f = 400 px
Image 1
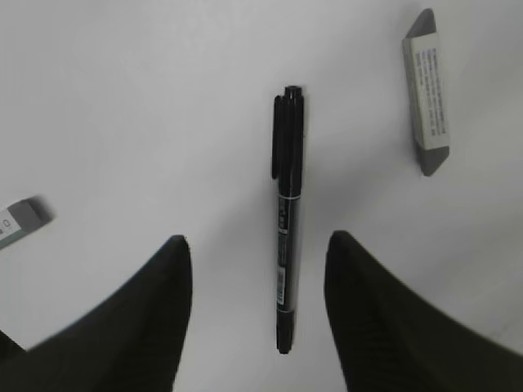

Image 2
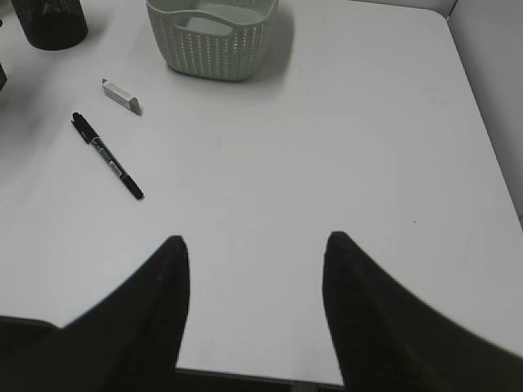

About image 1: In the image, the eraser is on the right.
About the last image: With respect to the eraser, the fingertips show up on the right side of the frame.
